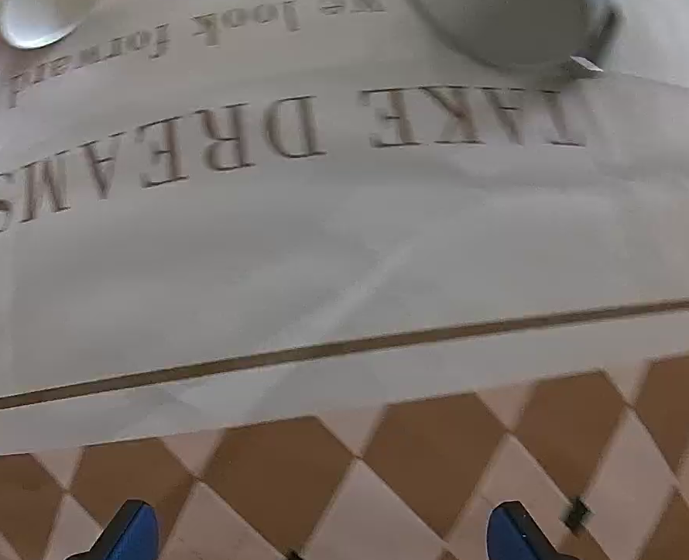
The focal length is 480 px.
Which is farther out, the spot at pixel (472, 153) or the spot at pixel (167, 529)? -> The spot at pixel (472, 153).
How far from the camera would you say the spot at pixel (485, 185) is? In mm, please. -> ~192mm.
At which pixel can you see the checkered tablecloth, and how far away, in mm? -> (403, 472), 175mm
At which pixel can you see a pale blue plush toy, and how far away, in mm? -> Pale blue plush toy not found.
